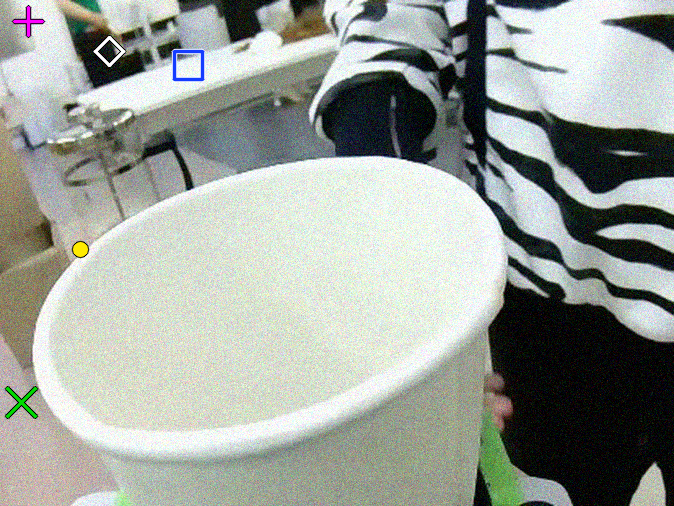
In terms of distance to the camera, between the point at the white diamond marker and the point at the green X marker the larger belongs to the point at the white diamond marker.
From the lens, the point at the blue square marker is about 180 cm away.
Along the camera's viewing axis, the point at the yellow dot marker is 68 cm out.
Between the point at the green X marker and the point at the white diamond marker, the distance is 403 cm.
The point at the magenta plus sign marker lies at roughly 524 cm from the camera.
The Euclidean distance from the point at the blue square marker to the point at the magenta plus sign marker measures 472 cm.
